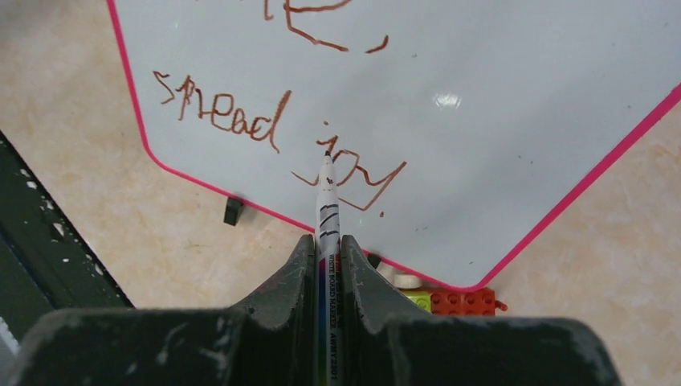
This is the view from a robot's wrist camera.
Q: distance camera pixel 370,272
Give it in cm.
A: About 10.0 centimetres.
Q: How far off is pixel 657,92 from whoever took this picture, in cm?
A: About 17.5 centimetres.
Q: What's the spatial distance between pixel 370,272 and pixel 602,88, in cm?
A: About 17.3 centimetres.
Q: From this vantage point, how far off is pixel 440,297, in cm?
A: About 32.8 centimetres.
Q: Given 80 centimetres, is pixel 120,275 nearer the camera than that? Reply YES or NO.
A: YES.
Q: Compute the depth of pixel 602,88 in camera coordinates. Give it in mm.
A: About 182 millimetres.
